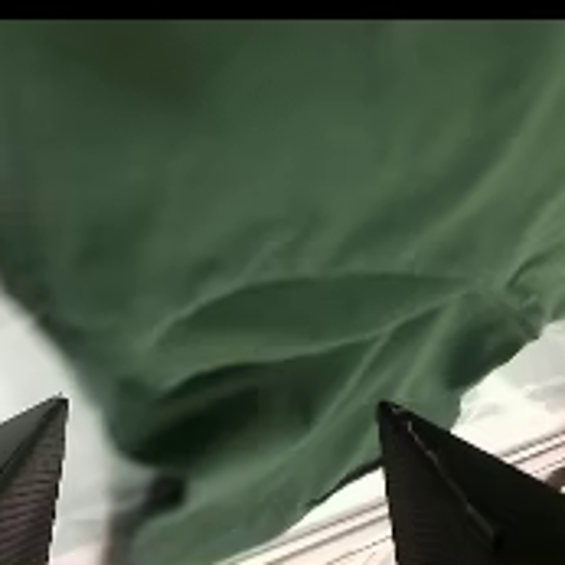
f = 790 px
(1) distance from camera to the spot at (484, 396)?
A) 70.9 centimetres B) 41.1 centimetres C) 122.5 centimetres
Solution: B) 41.1 centimetres
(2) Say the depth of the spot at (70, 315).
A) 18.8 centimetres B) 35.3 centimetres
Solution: A) 18.8 centimetres
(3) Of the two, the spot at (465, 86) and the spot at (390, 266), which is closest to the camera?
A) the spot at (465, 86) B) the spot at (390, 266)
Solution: A) the spot at (465, 86)
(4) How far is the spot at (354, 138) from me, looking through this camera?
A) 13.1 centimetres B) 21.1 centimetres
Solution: B) 21.1 centimetres
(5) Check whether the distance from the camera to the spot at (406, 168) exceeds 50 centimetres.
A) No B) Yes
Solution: A) No
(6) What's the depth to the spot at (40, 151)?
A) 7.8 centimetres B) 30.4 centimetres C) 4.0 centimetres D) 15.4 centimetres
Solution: D) 15.4 centimetres
